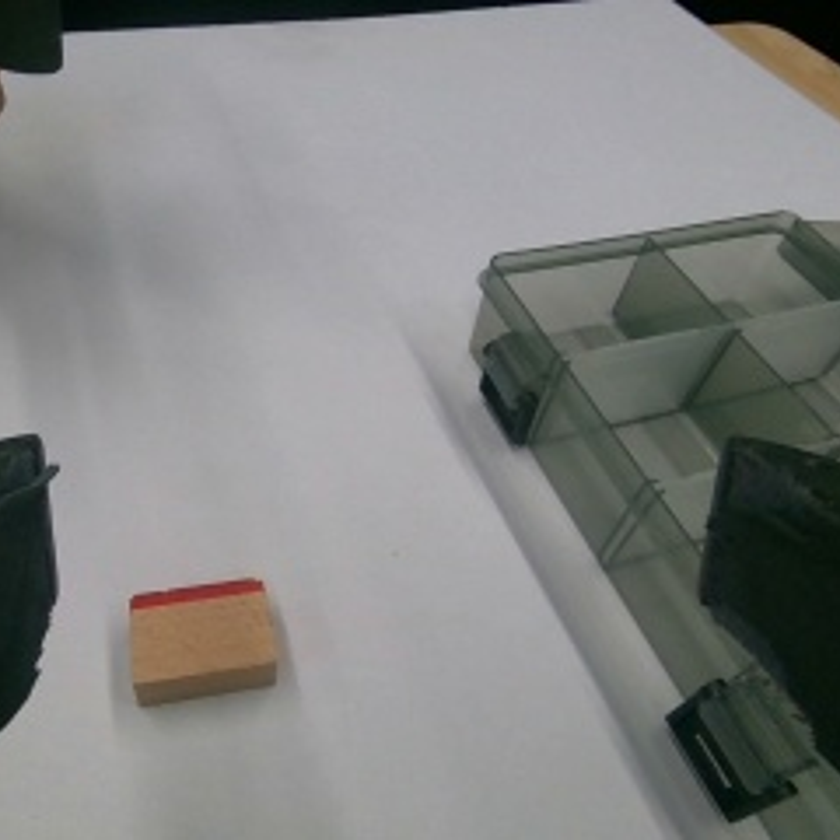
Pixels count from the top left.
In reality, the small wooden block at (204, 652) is 3.3 centimetres wide.
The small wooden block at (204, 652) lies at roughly 18.7 centimetres from the camera.
